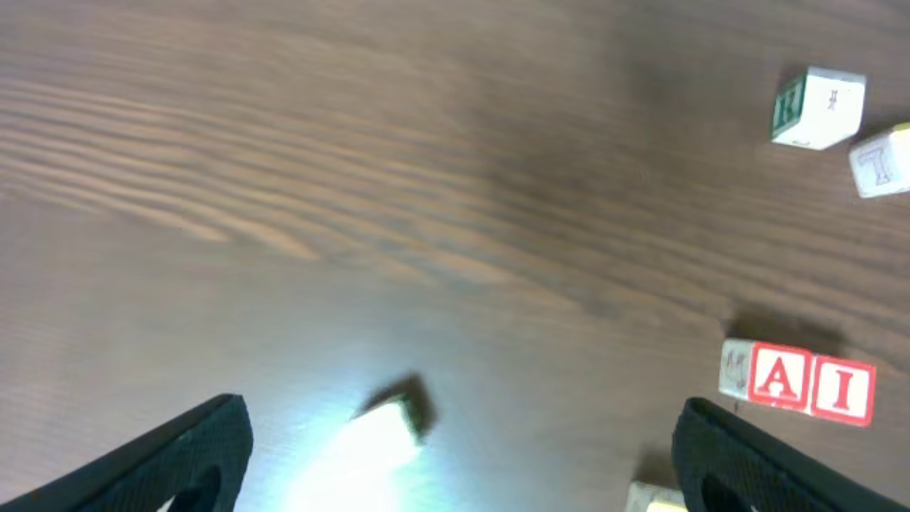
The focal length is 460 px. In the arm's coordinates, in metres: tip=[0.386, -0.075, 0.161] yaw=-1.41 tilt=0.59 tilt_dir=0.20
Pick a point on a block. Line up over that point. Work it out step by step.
Block: pixel (819, 100)
Going straight down, the gripper lands at: (465, 354)
Offset right in the picture ≈ 0.193 m
Offset up in the picture ≈ 0.140 m
Picture right, in the arm's axes = (cos(yaw), sin(yaw)) = (cos(-1.41), sin(-1.41)) = (0.160, -0.987)
Picture up, in the arm's axes = (-sin(yaw), cos(yaw)) = (0.987, 0.160)
Move = offset right * picture right + offset up * picture up = 0.193 * (0.160, -0.987) + 0.140 * (0.987, 0.160) = (0.169, -0.168) m
Goal = tip + move = (0.386, -0.075) + (0.169, -0.168) = (0.555, -0.243) m
Length of the move = sqrt(0.169^2 + (-0.168)^2) = 0.238 m
Lined up before the move (within 0.02 m)? 0.238 >= 0.02, so no
